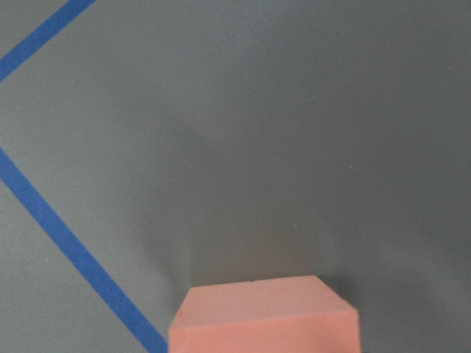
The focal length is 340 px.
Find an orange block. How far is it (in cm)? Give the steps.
Pixel: (293, 314)
Edge pixels: (176, 314), (357, 314)
Span in the image = 357 - 176 = 181 px
True span: about 6.6 cm
Distance from the camera = focal length * true span / span in the image = 340 * 6.6 / 181 = 12.4 cm
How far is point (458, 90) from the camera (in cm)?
18.0
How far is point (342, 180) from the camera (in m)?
0.177
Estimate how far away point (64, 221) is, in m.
0.177
